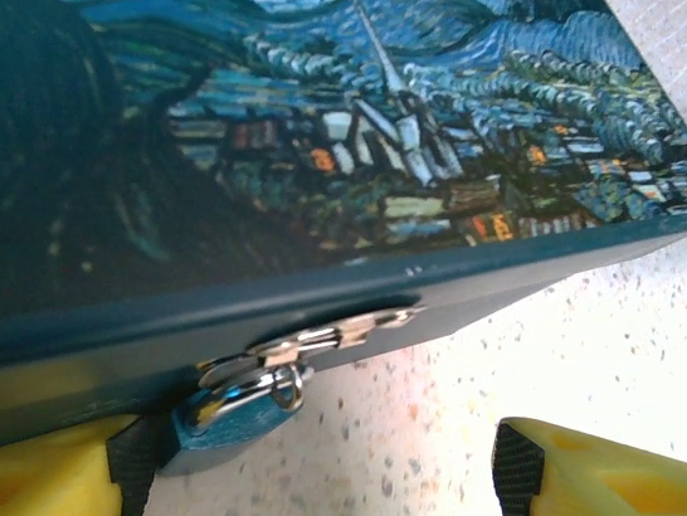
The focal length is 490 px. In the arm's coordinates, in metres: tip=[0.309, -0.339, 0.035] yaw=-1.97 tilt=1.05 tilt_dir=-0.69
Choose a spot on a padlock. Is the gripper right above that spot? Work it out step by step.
Padlock: at (232, 417)
Where the gripper would land: (278, 456)
Gap right in the picture ~ -0.018 m
Gap up in the picture ~ 0.002 m
Picture right, in the arm's axes = (cos(yaw), sin(yaw)) = (cos(-1.97), sin(-1.97)) = (-0.389, -0.921)
Picture up, in the arm's axes = (-sin(yaw), cos(yaw)) = (0.921, -0.389)
Move = gap right * picture right + gap up * picture up = -0.018 * (-0.389, -0.921) + 0.002 * (0.921, -0.389) = (0.009, 0.016) m
Goal = tip + move = (0.309, -0.339) + (0.009, 0.016) = (0.318, -0.323) m
Distance to move = sqrt(0.009**2 + 0.016**2) = 0.018 m
Lined up (within 0.02 m)? 0.018 < 0.02, so yes
